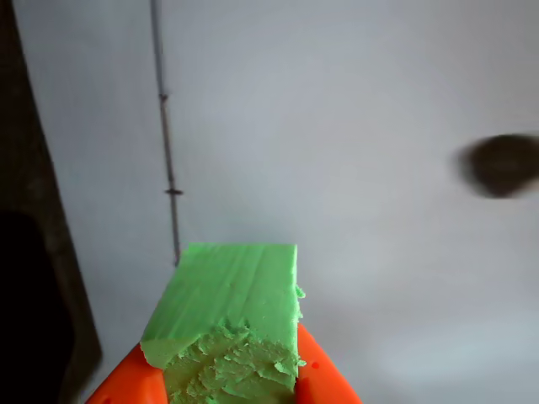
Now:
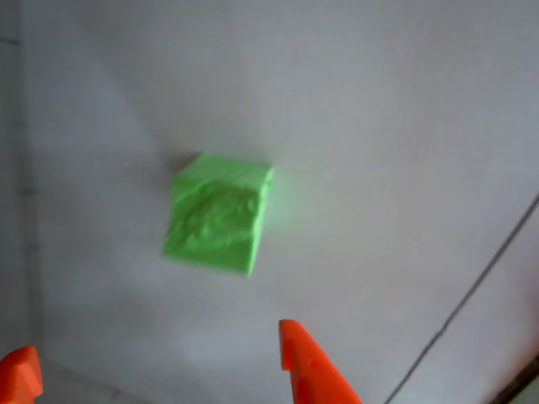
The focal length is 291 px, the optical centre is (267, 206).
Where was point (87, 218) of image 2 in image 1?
[207, 178]
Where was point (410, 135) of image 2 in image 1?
out of view
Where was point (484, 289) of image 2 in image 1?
out of view
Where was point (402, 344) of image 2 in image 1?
out of view
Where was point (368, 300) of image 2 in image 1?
out of view
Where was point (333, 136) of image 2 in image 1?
out of view
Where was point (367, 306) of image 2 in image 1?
out of view
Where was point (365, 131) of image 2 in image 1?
out of view
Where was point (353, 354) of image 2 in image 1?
out of view
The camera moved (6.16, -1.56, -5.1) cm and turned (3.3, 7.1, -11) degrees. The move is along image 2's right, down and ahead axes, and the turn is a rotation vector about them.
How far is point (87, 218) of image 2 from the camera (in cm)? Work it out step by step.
In image 1: (207, 178)
Lens distortion: small
Without the rotation = (207, 178) rotated by (-3.3, -7.1, 11) degrees = (174, 179)
Disparity in x = 174 - 87 = 87 px
Pixels from centre = 174 - 267 = -93 px
Depth = (focal length × move right - pixels from centre × move ahead) / disparity = (291 × 6.16 - (-93) × (-5.1)) / 87 = (1792.56 - 474.3) / 87 = 1318.26 / 87 = 15.2 cm
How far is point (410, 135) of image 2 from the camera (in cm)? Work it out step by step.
In image 1: out of view, so can't triangulate
Depth ≈ 10.7 cm
